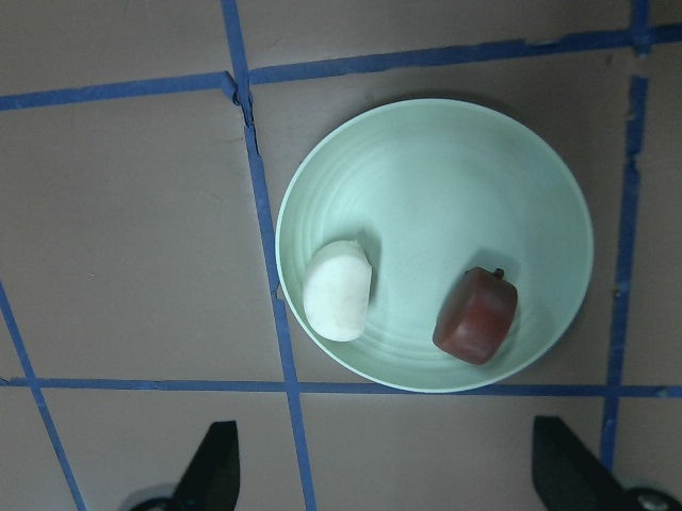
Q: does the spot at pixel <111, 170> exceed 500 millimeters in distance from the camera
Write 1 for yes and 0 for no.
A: 0
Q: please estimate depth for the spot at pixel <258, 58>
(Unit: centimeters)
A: 31.4 centimeters
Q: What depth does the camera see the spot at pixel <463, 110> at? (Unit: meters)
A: 0.287 meters
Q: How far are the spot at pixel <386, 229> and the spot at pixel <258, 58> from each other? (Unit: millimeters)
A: 138 millimeters
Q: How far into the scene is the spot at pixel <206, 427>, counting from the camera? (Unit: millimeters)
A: 431 millimeters
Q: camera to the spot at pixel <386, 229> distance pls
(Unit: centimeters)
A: 33.8 centimeters
